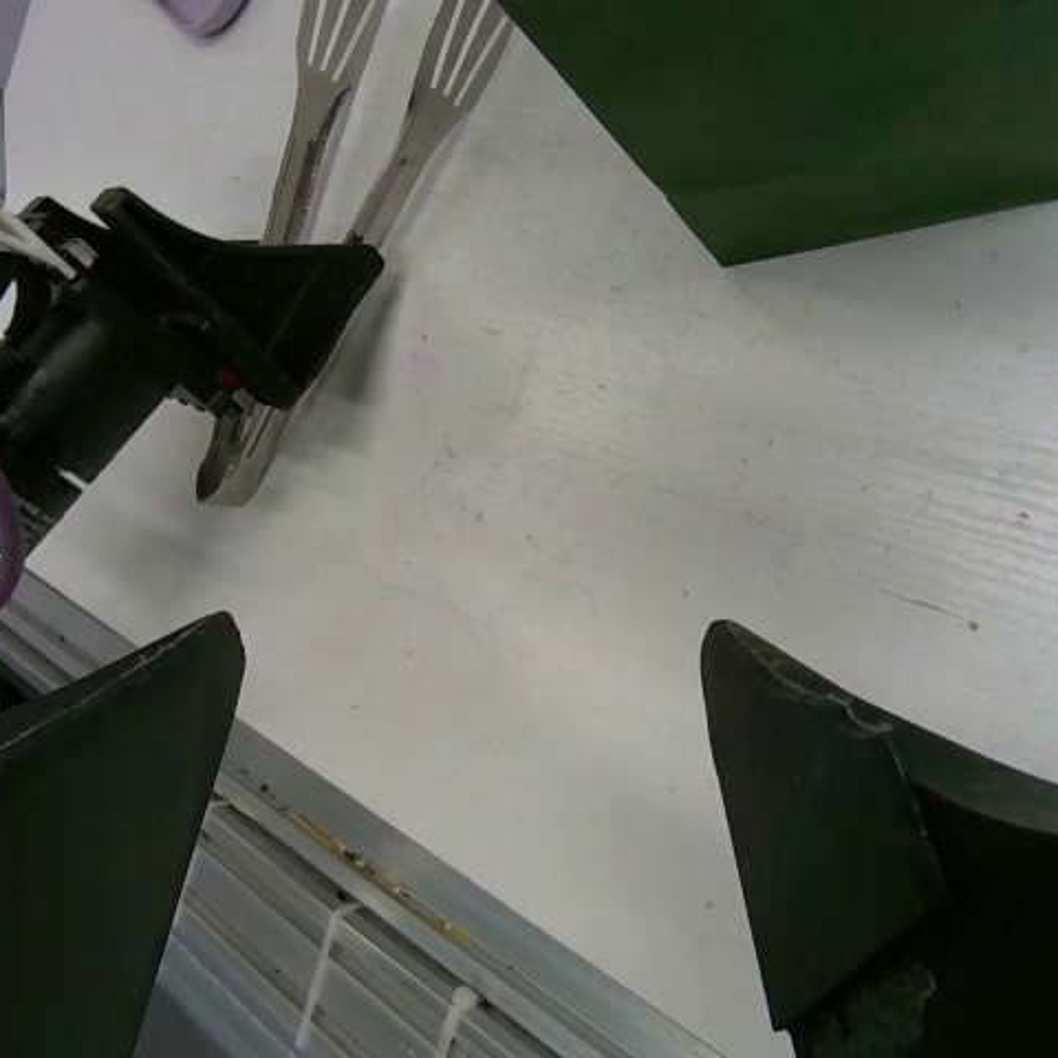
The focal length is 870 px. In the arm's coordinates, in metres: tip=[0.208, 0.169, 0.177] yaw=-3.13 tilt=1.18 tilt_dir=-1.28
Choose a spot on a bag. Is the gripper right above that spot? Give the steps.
Bag: pixel (796, 126)
Spot straight below the gripper: (771, 680)
Gap right in the image ≈ 0.041 m
Gap up in the image ≈ 0.140 m
Image right, in the arm's axes = (cos(yaw), sin(yaw)) = (cos(-3.13), sin(-3.13)) = (-1.000, -0.012)
Image up, in the arm's axes = (-sin(yaw), cos(yaw)) = (0.012, -1.000)
Move = gap right · image right + gap up · image up = 0.041 · (-1.000, -0.012) + 0.140 · (0.012, -1.000) = (-0.039, -0.140) m
Target = tip + move = (0.208, 0.169) + (-0.039, -0.140) = (0.169, 0.029) m
Distance to move = √((-0.039)² + (-0.140)²) = 0.145 m
Lined up (within 0.02 m)? 0.145 ≥ 0.02, so no
